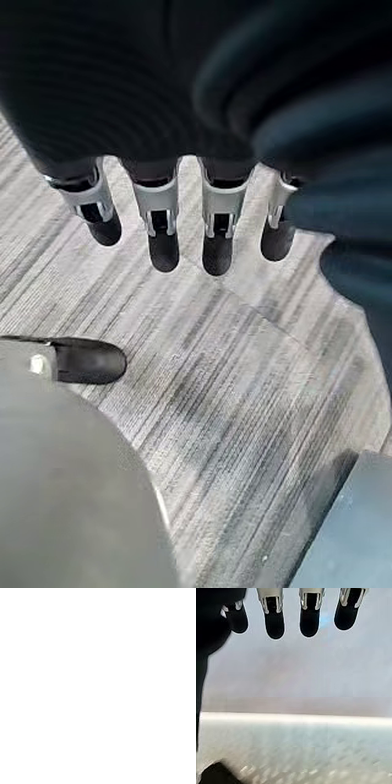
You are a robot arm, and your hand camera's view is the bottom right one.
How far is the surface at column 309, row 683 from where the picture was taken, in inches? Approximately 18.9in.
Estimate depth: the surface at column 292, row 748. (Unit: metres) It's roughly 0.286m from the lens.
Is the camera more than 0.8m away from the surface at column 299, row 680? No.
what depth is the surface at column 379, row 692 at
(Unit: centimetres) Estimated at 44.6cm.
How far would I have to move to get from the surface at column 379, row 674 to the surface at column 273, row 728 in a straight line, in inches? Estimated: 9.5in.
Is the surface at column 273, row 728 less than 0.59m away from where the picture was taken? Yes.
